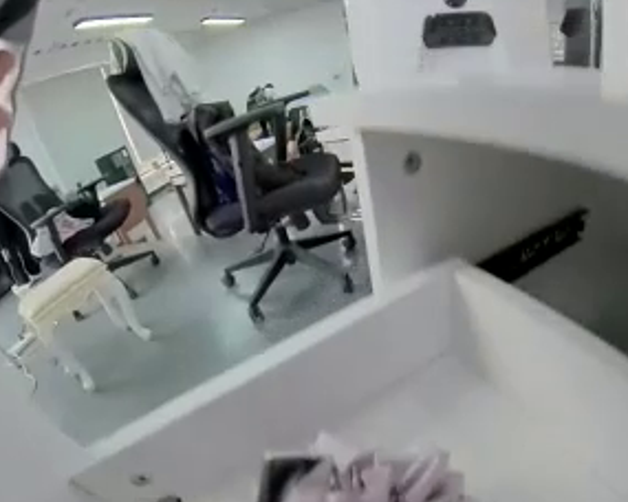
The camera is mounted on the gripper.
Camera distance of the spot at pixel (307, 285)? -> I'd estimate 59.2 inches.
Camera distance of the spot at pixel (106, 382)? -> I'd estimate 48.0 inches.
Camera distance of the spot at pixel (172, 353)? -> I'd estimate 50.6 inches.
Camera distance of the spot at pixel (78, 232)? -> I'd estimate 63.8 inches.
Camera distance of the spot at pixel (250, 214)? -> I'd estimate 43.9 inches.
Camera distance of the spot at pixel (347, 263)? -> I'd estimate 61.8 inches.
